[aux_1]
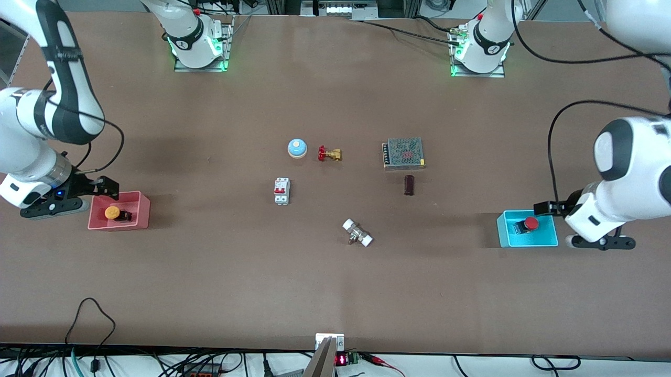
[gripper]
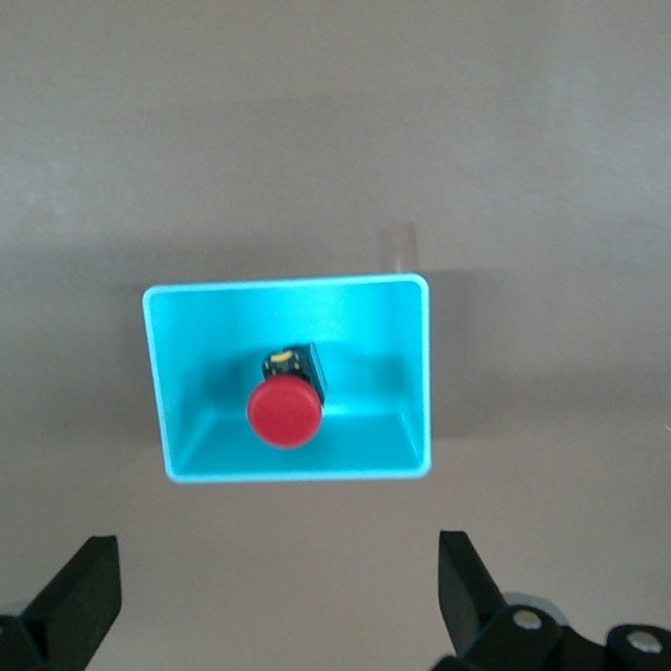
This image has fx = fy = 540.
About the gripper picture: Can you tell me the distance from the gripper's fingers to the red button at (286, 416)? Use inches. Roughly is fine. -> 4 inches.
